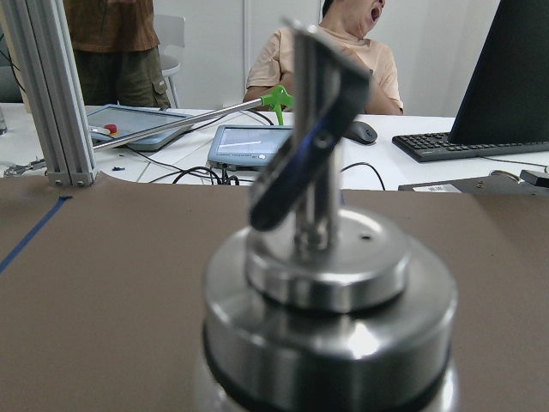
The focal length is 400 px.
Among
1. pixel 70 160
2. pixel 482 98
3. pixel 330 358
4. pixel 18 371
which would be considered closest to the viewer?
pixel 330 358

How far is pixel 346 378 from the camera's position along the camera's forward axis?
0.465 ft

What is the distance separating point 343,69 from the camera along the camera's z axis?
0.422ft

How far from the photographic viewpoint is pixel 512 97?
2.144 feet

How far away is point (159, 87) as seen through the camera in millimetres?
1638

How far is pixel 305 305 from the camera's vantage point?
0.483 feet

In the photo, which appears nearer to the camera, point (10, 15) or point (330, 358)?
point (330, 358)

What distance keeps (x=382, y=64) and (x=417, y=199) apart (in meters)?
0.893

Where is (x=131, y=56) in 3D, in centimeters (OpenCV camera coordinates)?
(-55.0, -56.8, 151.6)

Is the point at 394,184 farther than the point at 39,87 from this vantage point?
Yes

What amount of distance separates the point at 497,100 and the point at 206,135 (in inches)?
26.91

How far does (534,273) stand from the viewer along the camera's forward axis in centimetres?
46.2

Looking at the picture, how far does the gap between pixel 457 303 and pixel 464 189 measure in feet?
1.135

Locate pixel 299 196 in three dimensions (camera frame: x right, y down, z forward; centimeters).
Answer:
(0.9, -0.3, 14.5)

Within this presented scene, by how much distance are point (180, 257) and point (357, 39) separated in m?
1.145

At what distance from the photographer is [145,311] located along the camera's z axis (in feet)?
1.286

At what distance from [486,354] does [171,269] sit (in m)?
0.327

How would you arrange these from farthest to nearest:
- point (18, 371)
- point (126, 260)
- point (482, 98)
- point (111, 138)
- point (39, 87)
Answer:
point (111, 138) → point (482, 98) → point (39, 87) → point (126, 260) → point (18, 371)

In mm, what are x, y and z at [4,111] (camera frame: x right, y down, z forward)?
(-822, -284, 1199)

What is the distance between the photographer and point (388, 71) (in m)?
1.354

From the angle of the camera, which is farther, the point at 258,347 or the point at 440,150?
the point at 440,150

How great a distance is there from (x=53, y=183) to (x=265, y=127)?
0.579 metres

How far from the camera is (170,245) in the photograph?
0.485 m
